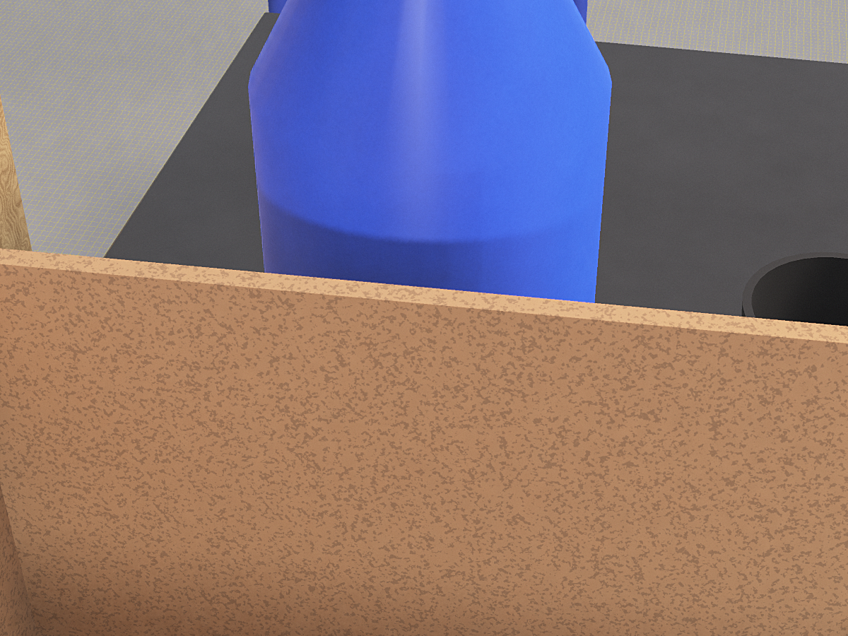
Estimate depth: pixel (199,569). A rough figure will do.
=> About 15 inches.
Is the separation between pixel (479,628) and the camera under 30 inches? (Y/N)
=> Y.
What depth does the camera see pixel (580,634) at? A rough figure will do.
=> About 14 inches.
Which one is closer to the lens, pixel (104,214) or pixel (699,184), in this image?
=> Pixel (699,184).
